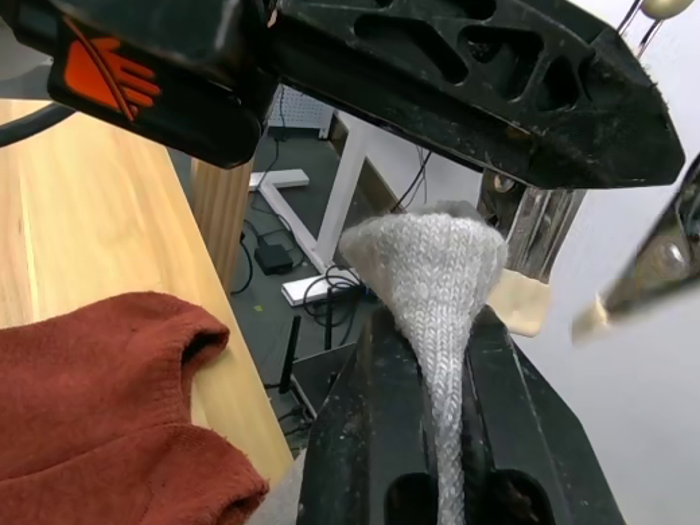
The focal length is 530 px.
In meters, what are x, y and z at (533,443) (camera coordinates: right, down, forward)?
(0.021, 0.021, 0.060)

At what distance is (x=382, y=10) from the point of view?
69mm

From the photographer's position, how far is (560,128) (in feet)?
0.254

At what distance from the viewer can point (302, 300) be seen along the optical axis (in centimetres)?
121.9

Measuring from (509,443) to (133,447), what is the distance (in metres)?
0.213

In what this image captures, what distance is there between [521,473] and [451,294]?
2.7 cm

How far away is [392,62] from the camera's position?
7.0cm

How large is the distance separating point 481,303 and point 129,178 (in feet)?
1.193

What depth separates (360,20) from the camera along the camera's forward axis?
0.227ft

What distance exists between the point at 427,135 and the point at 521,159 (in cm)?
1.6

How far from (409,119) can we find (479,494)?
2.03 inches

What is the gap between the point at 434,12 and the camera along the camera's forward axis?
7.0 centimetres

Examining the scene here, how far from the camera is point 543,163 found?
8.3 cm

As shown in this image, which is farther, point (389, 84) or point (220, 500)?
point (220, 500)

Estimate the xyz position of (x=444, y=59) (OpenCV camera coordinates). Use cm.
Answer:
(1.3, -2.8, 7.3)

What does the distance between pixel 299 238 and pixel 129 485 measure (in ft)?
3.755

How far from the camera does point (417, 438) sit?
6.1 cm

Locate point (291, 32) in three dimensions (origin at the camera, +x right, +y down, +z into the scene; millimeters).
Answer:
(-8, -30, 69)

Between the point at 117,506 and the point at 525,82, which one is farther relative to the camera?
the point at 117,506

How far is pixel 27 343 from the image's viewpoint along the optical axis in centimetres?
26.3

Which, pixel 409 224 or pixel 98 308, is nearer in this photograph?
pixel 409 224
